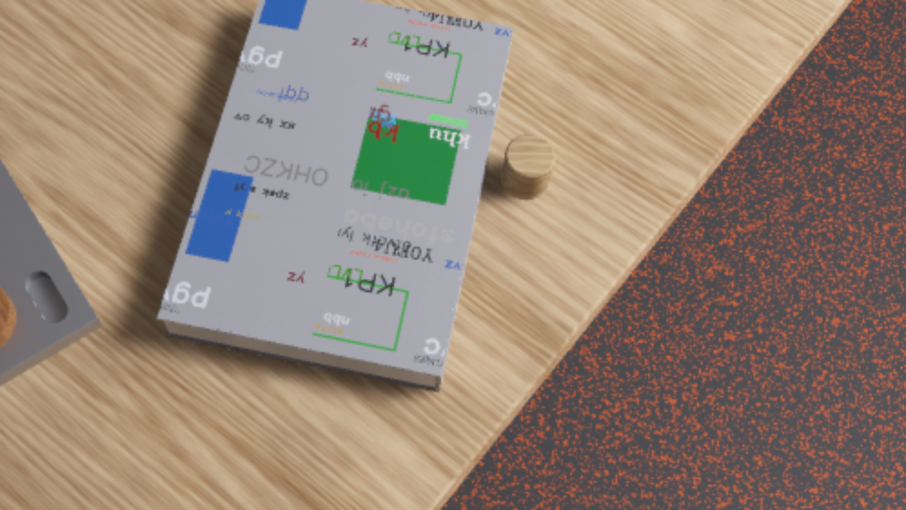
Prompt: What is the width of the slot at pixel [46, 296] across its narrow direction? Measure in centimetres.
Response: 1.4

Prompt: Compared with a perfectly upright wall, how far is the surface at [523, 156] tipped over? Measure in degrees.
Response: 90

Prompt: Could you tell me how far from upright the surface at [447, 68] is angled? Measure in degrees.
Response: 90

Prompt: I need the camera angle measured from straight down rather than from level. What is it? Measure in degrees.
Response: 25

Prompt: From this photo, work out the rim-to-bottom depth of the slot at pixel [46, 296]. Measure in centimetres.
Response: 0.7

